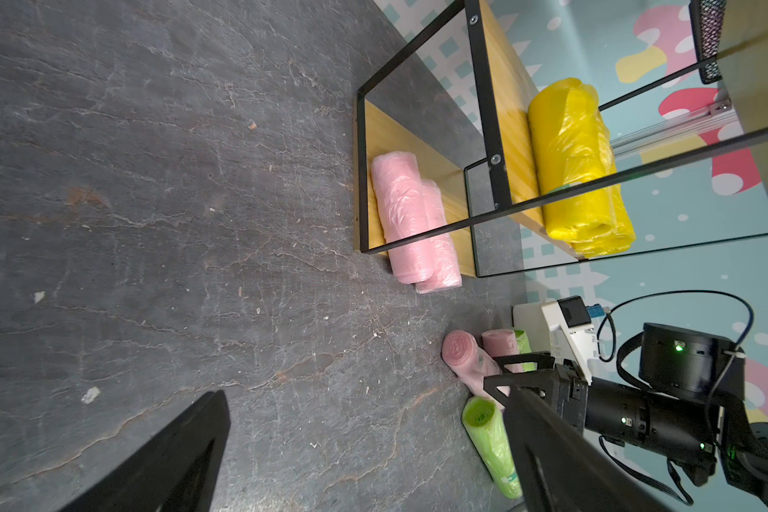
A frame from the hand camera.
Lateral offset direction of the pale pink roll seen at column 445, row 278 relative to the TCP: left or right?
Right
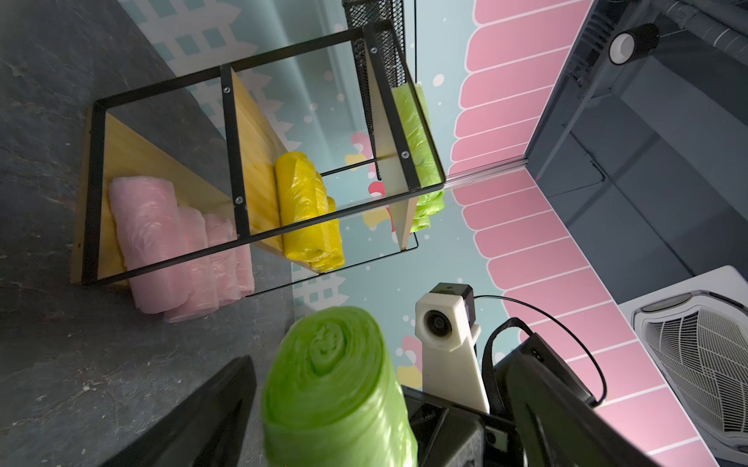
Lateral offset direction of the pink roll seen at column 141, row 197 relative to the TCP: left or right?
Left
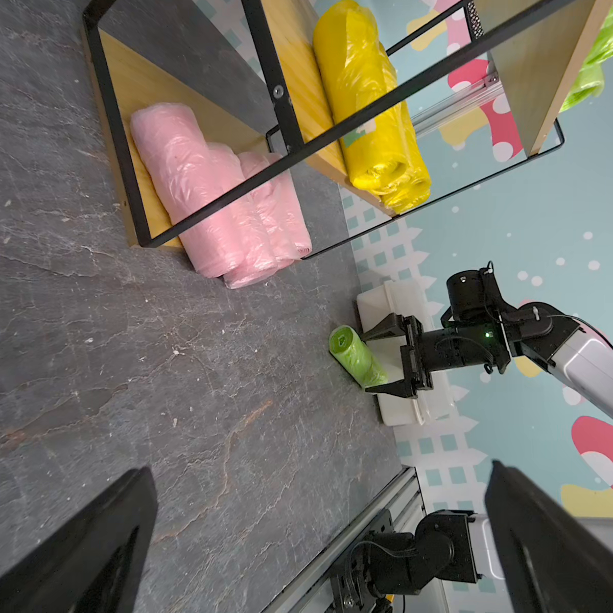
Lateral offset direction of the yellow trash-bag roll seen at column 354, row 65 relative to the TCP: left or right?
Right
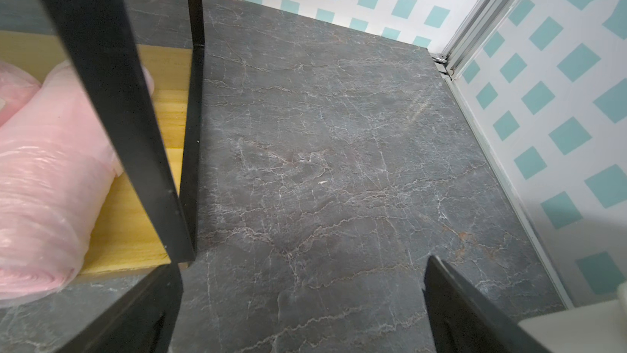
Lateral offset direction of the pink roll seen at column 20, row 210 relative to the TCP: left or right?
Left
